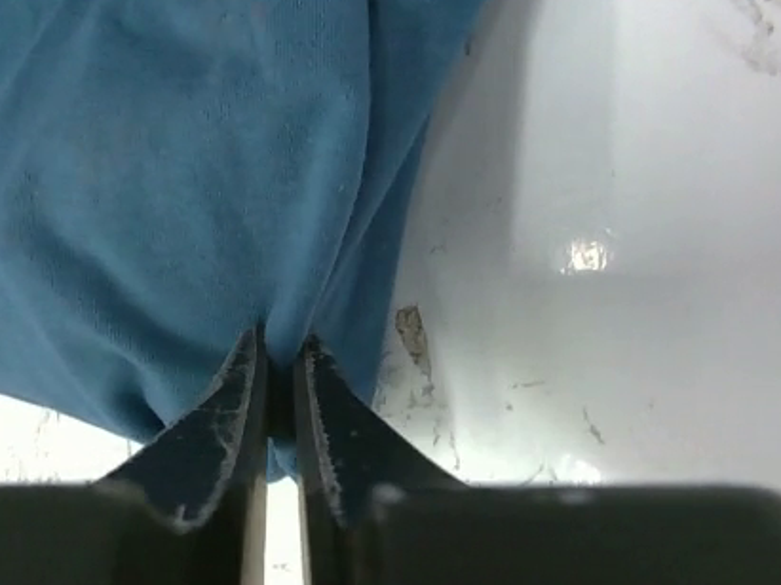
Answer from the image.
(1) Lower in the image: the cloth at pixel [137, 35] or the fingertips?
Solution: the fingertips
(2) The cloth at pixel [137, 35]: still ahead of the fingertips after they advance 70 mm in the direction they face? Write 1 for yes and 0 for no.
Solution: 0
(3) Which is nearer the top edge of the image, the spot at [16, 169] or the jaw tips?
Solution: the spot at [16, 169]
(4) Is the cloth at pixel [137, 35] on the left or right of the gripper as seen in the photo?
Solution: left
